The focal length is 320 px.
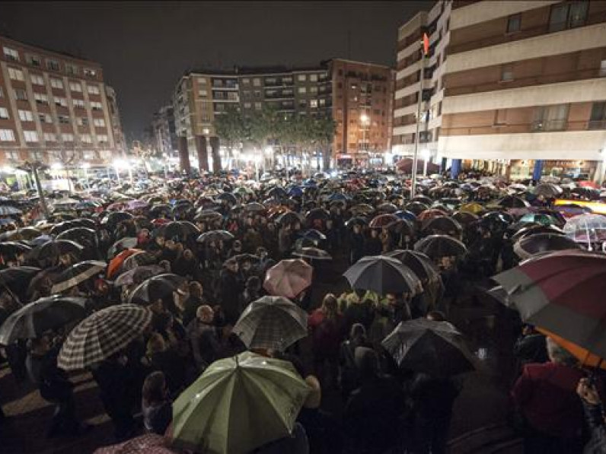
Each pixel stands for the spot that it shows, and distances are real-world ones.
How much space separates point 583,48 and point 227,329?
111 ft

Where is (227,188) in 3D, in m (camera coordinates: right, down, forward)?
(-5.14, -2.63, 21.69)

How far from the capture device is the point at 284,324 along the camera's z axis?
4.56m

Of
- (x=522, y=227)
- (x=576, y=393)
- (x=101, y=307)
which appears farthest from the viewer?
(x=522, y=227)

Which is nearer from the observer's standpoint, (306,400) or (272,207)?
(306,400)

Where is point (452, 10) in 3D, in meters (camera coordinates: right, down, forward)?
(14.77, -21.41, 31.33)

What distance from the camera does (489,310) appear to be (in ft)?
27.9

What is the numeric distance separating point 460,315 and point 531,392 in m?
4.86

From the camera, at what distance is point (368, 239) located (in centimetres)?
972

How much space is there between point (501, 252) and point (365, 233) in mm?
4271

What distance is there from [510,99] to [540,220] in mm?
25133

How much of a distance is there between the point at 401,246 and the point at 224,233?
19.0 feet

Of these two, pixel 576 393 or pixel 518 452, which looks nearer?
pixel 576 393

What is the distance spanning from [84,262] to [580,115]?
3455cm

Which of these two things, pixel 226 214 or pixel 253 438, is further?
pixel 226 214

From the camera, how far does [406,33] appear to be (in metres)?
52.7

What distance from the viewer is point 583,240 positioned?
7468 millimetres

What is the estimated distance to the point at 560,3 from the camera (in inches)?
1001

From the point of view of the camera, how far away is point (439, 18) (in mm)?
41925

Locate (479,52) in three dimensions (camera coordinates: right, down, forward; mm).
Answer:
(16635, -16450, 29937)

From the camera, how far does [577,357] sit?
352 cm

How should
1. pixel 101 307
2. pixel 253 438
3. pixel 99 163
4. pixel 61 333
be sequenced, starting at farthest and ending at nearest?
pixel 99 163
pixel 101 307
pixel 61 333
pixel 253 438

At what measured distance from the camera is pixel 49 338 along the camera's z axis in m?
5.10
